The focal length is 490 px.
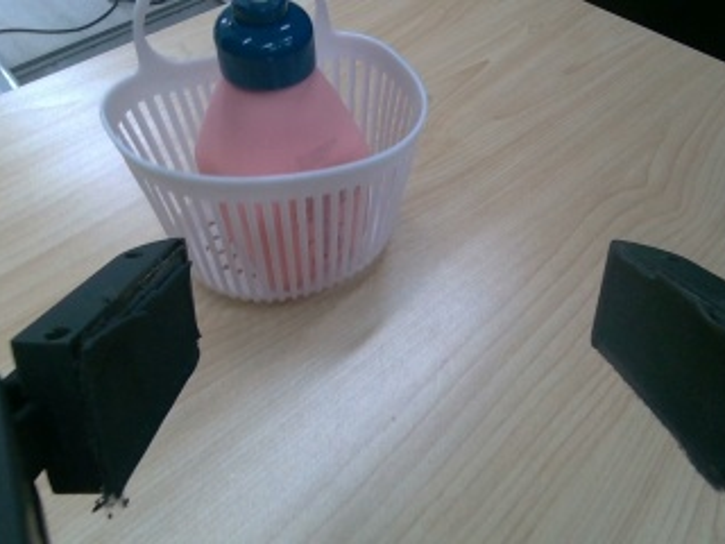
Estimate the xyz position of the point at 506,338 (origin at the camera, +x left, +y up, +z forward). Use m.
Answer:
(-0.075, -0.035, 0.257)

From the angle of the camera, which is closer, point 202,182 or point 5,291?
point 202,182

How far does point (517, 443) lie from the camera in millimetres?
226

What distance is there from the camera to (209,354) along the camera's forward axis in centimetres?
24.9

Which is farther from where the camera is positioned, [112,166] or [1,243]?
[112,166]

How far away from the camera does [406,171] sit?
0.755 feet

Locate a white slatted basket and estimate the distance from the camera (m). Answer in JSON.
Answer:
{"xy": [270, 232], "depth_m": 0.211}

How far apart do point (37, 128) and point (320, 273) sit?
25.2 cm

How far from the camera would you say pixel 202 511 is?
20.7cm

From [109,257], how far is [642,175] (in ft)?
1.121

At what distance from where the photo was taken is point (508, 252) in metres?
0.289

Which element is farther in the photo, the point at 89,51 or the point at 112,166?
the point at 89,51

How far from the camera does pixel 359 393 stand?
23.9 cm

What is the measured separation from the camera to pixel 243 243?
218 mm

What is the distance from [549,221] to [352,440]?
0.180m

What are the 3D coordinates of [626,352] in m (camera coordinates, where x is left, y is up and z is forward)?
(-0.048, -0.015, 0.090)

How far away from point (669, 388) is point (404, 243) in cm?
21.6

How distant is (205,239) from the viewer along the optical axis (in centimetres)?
22.0

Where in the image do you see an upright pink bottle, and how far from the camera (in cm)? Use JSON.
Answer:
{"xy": [275, 125], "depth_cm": 19.2}
